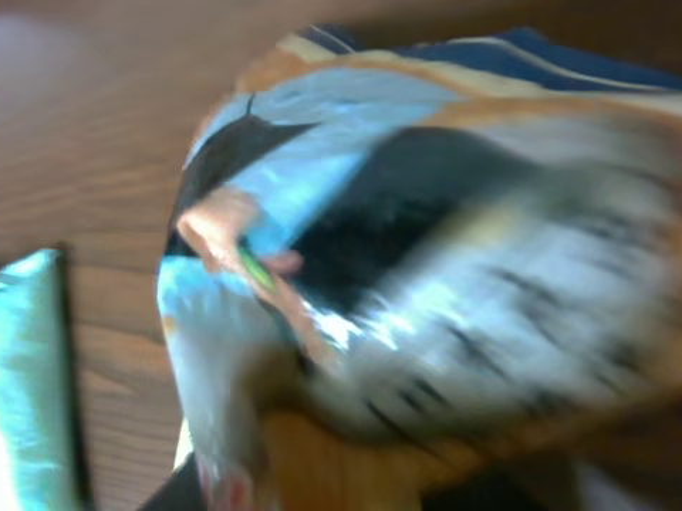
* **nearest pick (the spot at pixel [64, 81], the spot at pixel [186, 484]):** the spot at pixel [186, 484]
* **nearest pick (the spot at pixel [262, 23], the spot at pixel [101, 324]):** the spot at pixel [262, 23]
* **nearest pick (the spot at pixel [125, 222], the spot at pixel [247, 256]):** the spot at pixel [247, 256]
* **the spot at pixel [95, 283] depth estimate:** 187 millimeters
